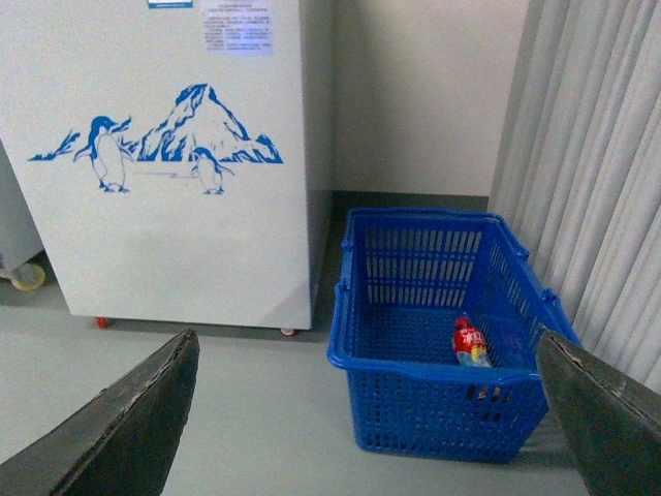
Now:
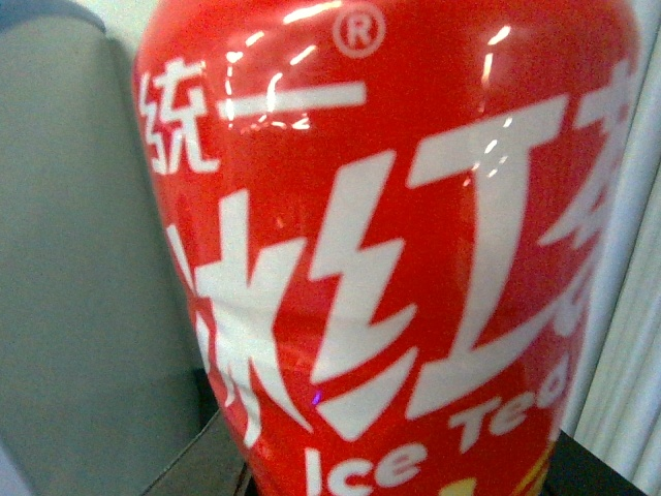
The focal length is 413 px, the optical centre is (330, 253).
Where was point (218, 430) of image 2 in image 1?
on the gripper
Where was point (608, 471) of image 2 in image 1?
on the gripper
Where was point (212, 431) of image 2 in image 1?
on the gripper
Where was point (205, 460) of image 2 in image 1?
on the gripper
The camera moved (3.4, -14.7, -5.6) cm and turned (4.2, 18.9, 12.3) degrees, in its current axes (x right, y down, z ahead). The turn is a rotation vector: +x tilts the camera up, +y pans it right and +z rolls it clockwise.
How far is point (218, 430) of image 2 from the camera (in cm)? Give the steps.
In image 1: it moves with the camera, so can't triangulate
Depth by eye ≈ 6.9 cm
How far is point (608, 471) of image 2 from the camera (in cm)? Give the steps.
In image 1: it moves with the camera, so can't triangulate
Depth by eye ≈ 6.0 cm
